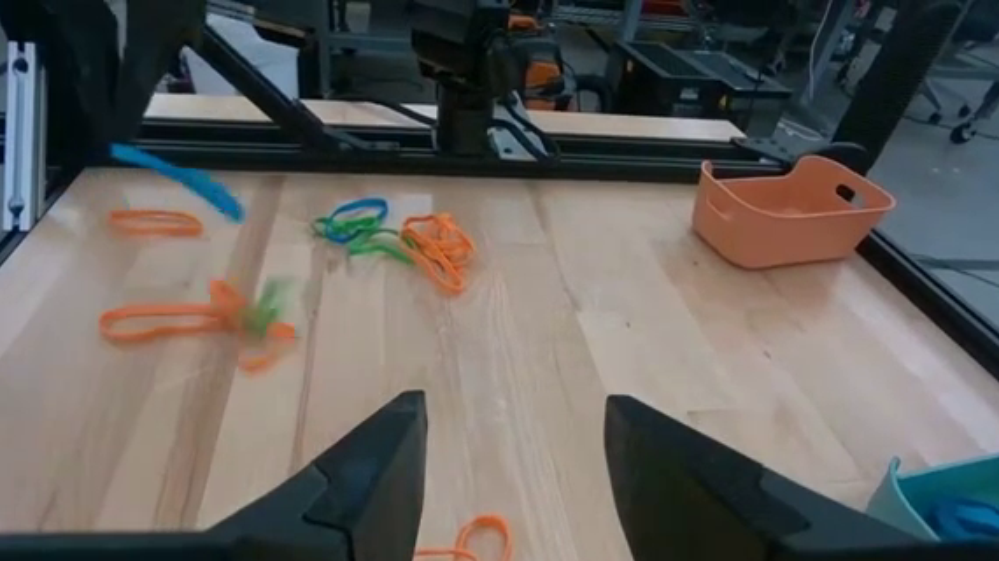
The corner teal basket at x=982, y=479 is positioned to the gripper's right.
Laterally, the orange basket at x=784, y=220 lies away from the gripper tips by 24.4 centimeters to the right.
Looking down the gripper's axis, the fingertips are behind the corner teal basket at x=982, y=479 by 16.5 centimeters.
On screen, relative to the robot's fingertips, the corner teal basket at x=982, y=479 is lower.
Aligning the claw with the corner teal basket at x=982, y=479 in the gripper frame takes 27.6 centimeters to the right and 13.8 centimeters down.
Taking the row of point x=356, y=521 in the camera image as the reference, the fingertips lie above it.
